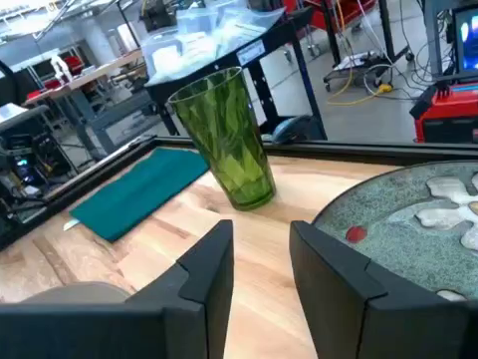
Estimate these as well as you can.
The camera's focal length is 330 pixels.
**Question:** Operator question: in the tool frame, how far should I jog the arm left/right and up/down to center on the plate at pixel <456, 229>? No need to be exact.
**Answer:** right 0.16 meters / down 0.07 meters

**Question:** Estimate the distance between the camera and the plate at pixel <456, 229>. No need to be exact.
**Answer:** about 0.25 meters

